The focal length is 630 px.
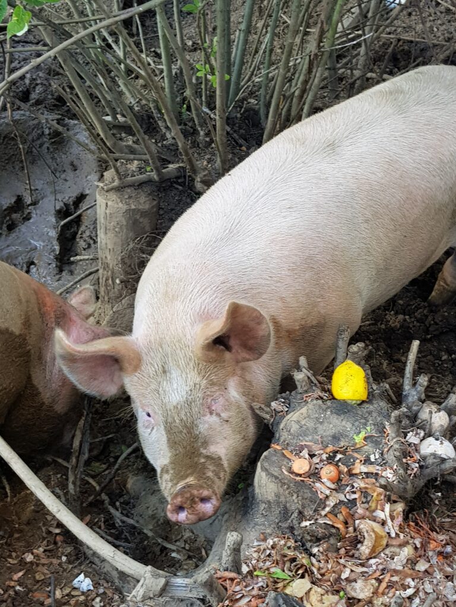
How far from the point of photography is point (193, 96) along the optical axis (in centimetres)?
384

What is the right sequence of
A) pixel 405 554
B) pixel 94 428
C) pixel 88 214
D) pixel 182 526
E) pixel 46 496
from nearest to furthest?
pixel 405 554, pixel 46 496, pixel 182 526, pixel 94 428, pixel 88 214

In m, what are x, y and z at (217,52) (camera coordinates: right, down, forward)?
(-0.06, -1.38, 3.47)

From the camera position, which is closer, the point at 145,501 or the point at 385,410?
the point at 385,410

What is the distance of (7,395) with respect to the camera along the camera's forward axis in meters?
2.83

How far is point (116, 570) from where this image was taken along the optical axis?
263cm

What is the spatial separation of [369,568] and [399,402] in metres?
1.49

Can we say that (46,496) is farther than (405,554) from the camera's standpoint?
Yes

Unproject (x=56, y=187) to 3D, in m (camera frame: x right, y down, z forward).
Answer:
(-1.35, -0.92, 4.98)

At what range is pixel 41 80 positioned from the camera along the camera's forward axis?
5098 mm

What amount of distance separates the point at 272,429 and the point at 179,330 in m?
0.54

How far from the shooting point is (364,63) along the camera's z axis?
445 cm

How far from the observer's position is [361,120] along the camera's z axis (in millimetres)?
3207

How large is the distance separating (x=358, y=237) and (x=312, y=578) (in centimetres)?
162

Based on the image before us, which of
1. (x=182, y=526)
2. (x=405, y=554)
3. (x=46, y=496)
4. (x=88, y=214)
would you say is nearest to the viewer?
(x=405, y=554)

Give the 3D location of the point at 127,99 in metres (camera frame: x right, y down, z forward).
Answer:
(-0.75, -1.52, 4.72)

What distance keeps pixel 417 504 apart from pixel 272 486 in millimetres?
547

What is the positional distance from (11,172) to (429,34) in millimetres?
3465

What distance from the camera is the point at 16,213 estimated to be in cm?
504

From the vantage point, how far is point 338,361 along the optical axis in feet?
8.54

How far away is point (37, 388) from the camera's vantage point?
298 cm

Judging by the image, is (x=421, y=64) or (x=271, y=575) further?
(x=421, y=64)

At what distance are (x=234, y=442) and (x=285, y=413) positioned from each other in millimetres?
248
